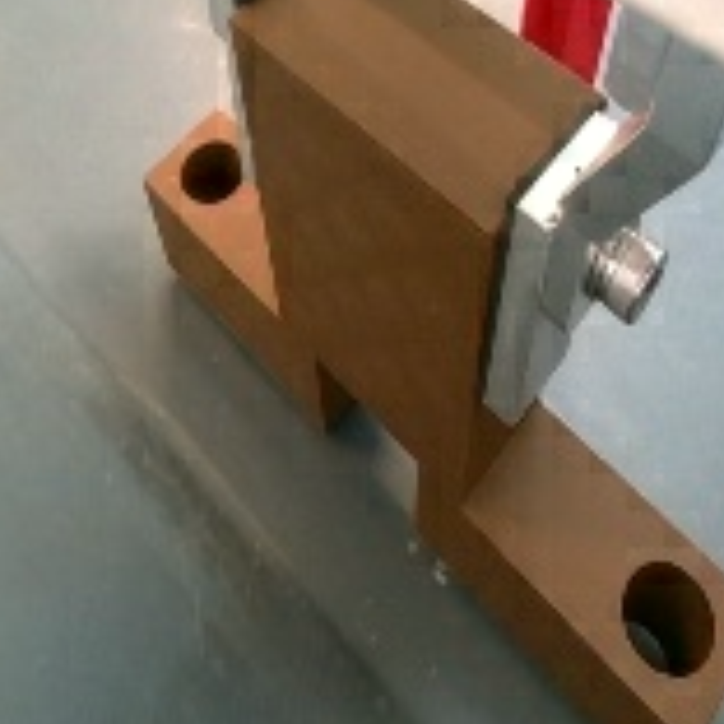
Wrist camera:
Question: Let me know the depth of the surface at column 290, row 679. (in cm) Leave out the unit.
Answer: 15.8

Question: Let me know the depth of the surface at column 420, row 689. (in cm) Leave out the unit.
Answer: 18.1

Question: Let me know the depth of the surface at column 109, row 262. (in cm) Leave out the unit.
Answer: 24.5

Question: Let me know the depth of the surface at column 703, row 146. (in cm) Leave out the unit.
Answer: 9.2

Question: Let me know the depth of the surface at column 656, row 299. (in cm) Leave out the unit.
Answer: 23.0

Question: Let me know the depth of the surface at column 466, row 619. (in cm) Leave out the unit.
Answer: 18.9

